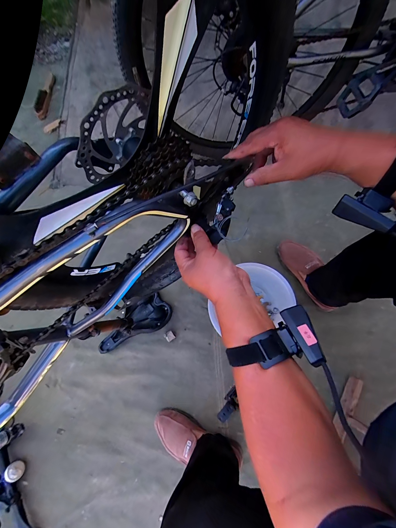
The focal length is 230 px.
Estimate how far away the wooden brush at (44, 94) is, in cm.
102.4
